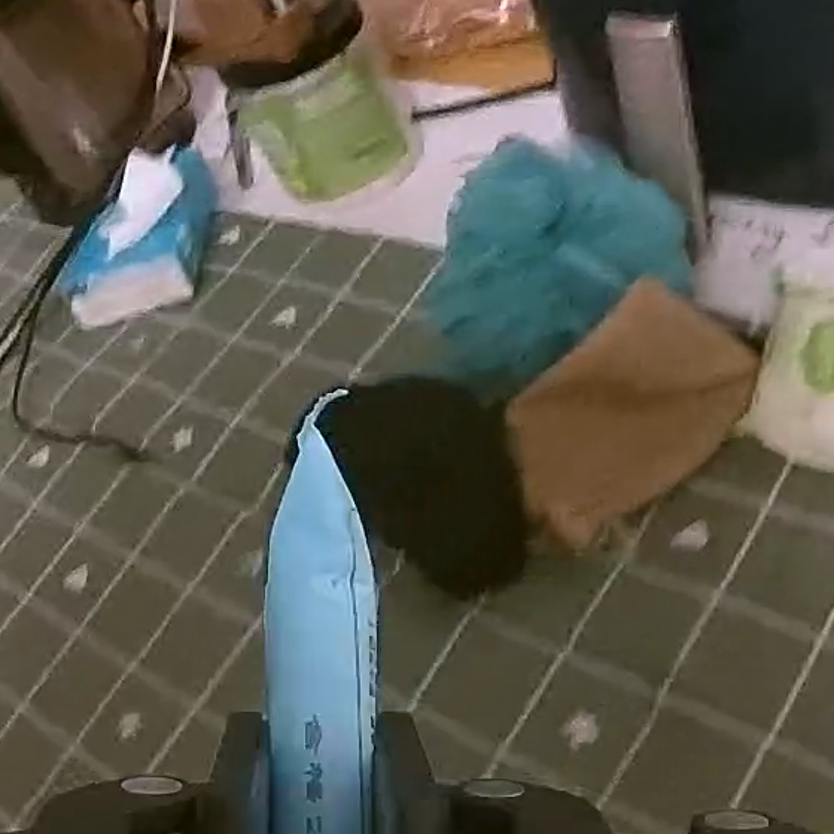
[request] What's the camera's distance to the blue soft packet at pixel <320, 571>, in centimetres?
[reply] 14.2 cm
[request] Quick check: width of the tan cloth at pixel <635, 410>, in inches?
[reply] 2.8 in
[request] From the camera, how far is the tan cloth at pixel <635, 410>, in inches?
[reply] 18.2 in
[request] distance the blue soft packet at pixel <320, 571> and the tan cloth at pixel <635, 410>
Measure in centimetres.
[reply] 34.9 cm
